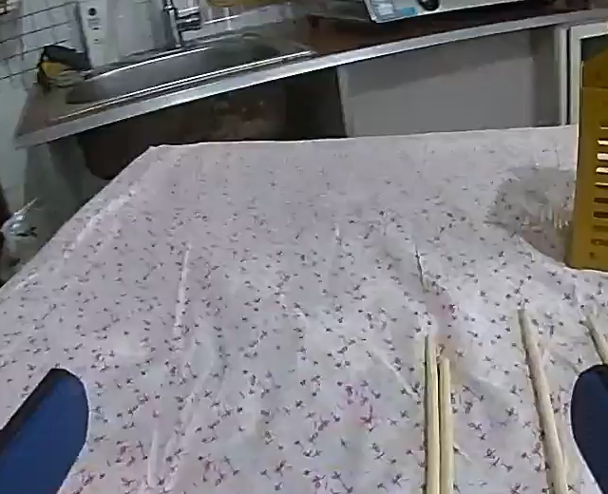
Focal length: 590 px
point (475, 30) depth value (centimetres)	115.3
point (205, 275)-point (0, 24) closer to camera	point (205, 275)
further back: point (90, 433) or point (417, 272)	point (417, 272)
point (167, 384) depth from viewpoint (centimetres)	33.4
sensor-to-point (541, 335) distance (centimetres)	33.8
